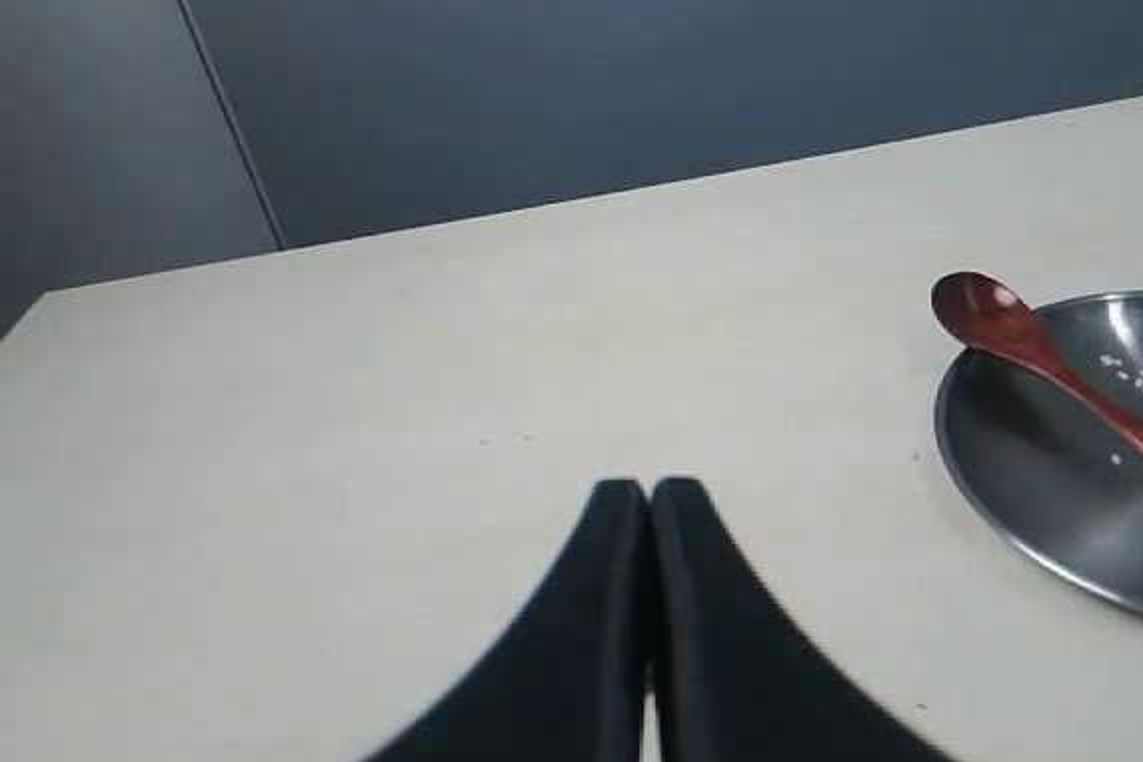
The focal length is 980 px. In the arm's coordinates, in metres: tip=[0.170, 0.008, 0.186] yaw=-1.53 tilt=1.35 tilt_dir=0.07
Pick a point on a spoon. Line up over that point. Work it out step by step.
Spoon: pixel (980, 311)
Going straight down, the gripper lands: below the image
Error right in the image ≈ 0.134 m
Error up in the image ≈ 0.295 m
Image right, in the arm's axes = (cos(yaw), sin(yaw)) = (cos(-1.53), sin(-1.53)) = (0.041, -0.999)
Image up, in the arm's axes = (-sin(yaw), cos(yaw)) = (0.999, 0.041)
Move = error right × image right + error up × image up = 0.134 × (0.041, -0.999) + 0.295 × (0.999, 0.041) = (0.300, -0.122) m
Target = tip + move = (0.170, 0.008) + (0.300, -0.122) = (0.470, -0.114) m
Distance to move = √(0.300² + (-0.122)²) = 0.324 m
Lined up already (within 0.02 m)? 0.324 ≥ 0.02, so no
